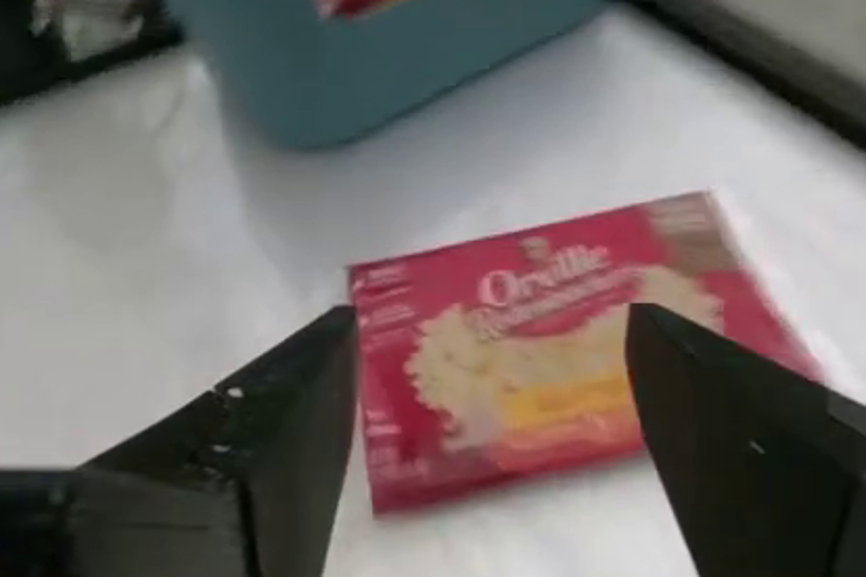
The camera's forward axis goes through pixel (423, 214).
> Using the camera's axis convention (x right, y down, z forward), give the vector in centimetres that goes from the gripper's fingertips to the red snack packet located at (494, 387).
(1.4, 4.2, 12.9)
